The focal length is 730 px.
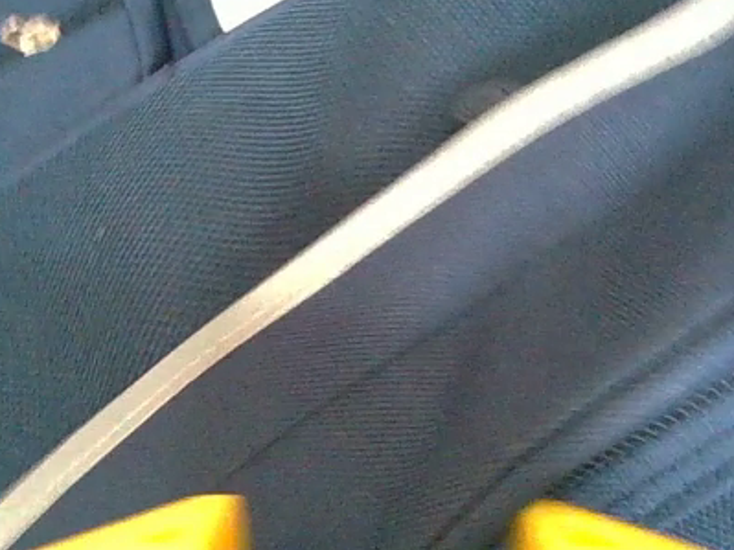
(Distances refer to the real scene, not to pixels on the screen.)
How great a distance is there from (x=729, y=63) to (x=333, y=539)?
8.7 centimetres

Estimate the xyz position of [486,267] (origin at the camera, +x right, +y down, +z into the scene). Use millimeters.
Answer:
(17, -1, 104)

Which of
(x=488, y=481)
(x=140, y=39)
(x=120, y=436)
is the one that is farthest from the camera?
(x=140, y=39)

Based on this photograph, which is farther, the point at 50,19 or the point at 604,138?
the point at 50,19

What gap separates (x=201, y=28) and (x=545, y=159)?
14.6 cm

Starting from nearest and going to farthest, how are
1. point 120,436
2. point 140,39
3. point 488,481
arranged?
point 488,481
point 120,436
point 140,39

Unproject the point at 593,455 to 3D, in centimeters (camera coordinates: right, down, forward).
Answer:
(2.7, 2.1, 8.6)

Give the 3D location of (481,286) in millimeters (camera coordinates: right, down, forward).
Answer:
(16, 2, 104)

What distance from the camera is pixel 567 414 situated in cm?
8.6

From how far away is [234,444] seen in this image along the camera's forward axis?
0.347 ft

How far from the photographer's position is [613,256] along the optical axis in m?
0.097

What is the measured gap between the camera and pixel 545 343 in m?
0.094

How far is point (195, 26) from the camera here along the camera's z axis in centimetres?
21.7

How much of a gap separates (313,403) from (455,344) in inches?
0.85

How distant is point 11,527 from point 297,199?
0.069 metres

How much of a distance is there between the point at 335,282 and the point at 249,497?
33 mm

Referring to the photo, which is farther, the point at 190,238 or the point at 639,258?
the point at 190,238

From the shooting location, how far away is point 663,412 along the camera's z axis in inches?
3.36

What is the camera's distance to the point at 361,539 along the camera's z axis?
0.092 m

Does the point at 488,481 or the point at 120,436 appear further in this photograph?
the point at 120,436

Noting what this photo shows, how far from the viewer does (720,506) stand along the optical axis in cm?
9.1

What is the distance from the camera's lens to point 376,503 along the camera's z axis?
0.094m
